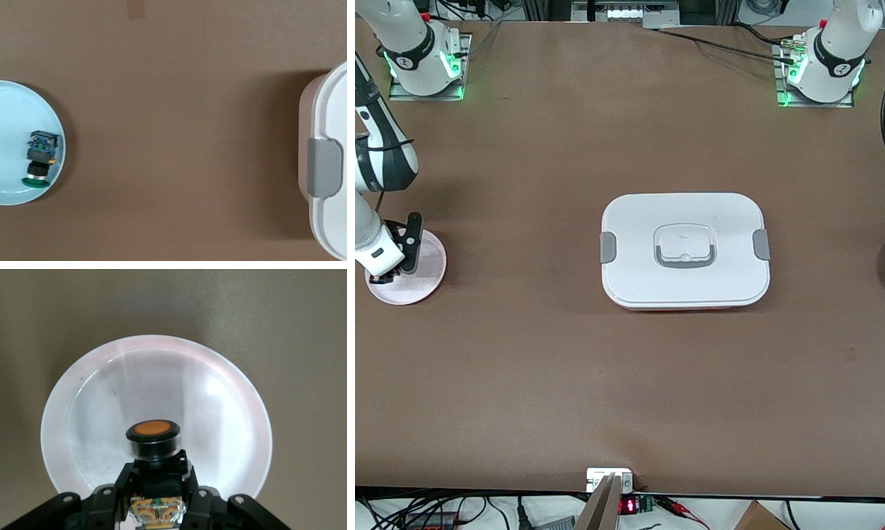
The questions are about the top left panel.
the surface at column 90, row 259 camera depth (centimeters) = 58.9
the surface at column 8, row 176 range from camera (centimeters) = 56.6
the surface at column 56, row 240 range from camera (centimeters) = 58.5
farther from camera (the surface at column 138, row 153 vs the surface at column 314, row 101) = surface at column 138, row 153
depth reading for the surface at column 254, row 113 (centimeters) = 55.0
